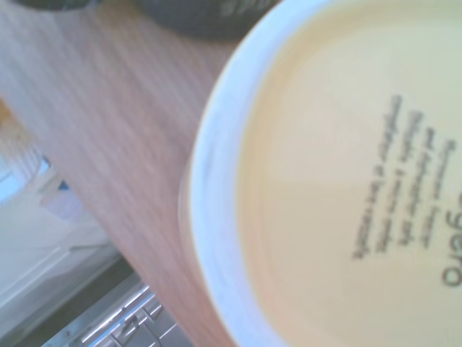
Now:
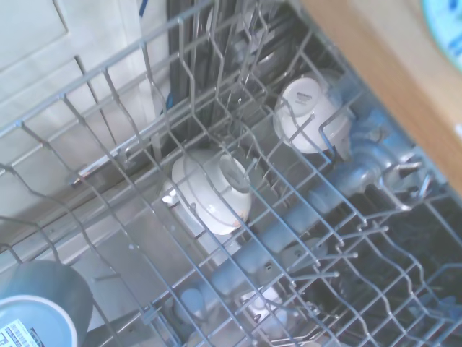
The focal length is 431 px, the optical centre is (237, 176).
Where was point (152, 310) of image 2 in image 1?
out of view
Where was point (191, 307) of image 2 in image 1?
out of view
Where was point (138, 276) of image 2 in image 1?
out of view
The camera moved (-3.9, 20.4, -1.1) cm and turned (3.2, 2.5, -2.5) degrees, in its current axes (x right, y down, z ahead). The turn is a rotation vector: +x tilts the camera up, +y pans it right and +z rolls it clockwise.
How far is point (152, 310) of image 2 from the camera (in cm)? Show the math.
In image 1: out of view, so can't triangulate
Depth by eye: about 41.5 cm
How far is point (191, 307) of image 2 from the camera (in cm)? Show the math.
In image 1: out of view, so can't triangulate
Depth by eye: about 42.3 cm
